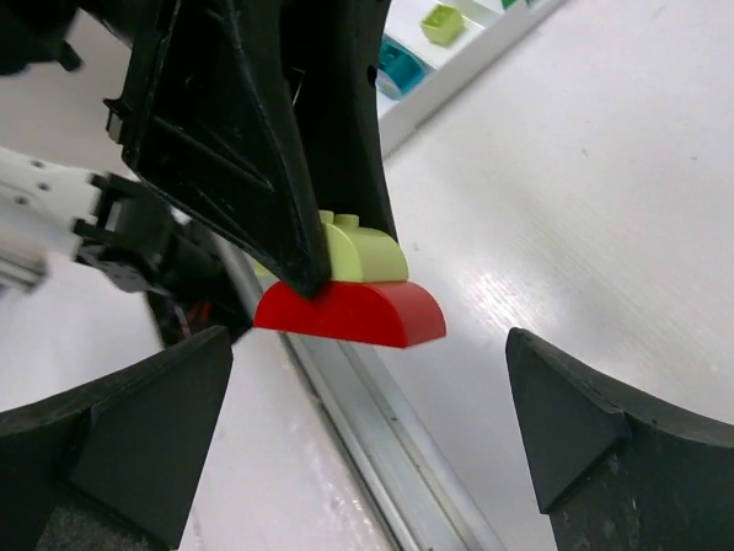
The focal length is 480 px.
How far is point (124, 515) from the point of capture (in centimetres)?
9.2

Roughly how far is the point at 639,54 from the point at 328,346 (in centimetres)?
36.9

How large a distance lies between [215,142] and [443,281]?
267 mm

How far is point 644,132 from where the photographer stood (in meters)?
0.37

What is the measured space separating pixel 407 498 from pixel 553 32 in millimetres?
438

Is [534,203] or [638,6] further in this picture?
[638,6]

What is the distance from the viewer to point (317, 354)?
17.16 inches

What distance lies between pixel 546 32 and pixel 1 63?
1.434 feet

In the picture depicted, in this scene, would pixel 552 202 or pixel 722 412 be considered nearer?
pixel 722 412

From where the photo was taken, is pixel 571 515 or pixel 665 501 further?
pixel 571 515

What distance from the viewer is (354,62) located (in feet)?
0.60

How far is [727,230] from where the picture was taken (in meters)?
0.31

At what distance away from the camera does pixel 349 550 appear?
13.29 inches

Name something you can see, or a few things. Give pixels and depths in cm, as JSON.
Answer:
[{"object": "red brick", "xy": [351, 315], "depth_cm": 15.3}]

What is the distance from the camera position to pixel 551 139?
16.05 inches

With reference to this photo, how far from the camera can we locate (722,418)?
271 mm

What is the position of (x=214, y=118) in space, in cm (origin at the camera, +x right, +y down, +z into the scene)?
(-5.1, -5.3, 16.4)

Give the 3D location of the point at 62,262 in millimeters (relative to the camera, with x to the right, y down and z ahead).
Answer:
(-446, -19, 717)
